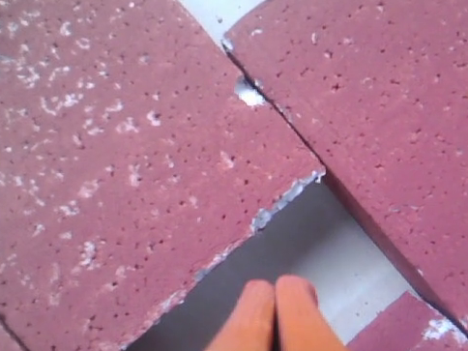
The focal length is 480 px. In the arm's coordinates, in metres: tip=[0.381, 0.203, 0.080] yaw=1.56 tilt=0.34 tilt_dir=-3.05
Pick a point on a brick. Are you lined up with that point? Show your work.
Brick: pixel (125, 169)
Where the gripper would land: (282, 255)
Error right in the image ≈ -0.056 m
Error up in the image ≈ 0.036 m
Image right, in the arm's axes = (cos(yaw), sin(yaw)) = (cos(1.56), sin(1.56)) = (0.011, 1.000)
Image up, in the arm's axes = (-sin(yaw), cos(yaw)) = (-1.000, 0.011)
Move = error right × image right + error up × image up = -0.056 × (0.011, 1.000) + 0.036 × (-1.000, 0.011) = (-0.037, -0.056) m
Goal = tip + move = (0.381, 0.203) + (-0.037, -0.056) = (0.344, 0.147) m
Length of the move = √((-0.037)² + (-0.056)²) = 0.067 m
Lined up (within 0.02 m)? 0.067 ≥ 0.02, so no
